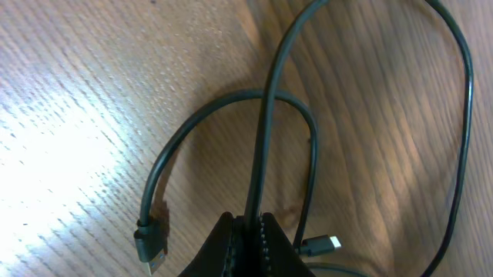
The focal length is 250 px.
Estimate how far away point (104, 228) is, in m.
0.134
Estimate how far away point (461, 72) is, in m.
0.186
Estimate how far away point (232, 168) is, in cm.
14.8
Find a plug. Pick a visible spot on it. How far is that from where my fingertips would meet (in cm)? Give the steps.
Where the fingertips would meet: at (245, 227), depth ~ 9.5 cm
Plug: at (148, 235), depth ~ 13.6 cm
Forward = object depth - fingertip depth = 13.6 - 9.5 = 4.1 cm
Right of the fingertips ~ -5.4 cm
Down from the fingertips ~ 1.9 cm
Distance = sqrt(forward**2 + right**2 + down**2) = sqrt(4.1**2 + (-5.4)**2 + 1.9**2) = 7.0 cm
